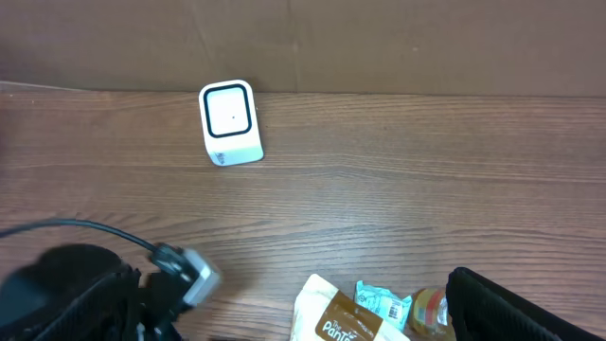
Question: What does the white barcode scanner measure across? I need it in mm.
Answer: 88 mm

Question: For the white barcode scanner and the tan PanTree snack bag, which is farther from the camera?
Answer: The white barcode scanner

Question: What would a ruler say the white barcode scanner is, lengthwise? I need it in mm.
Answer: 139 mm

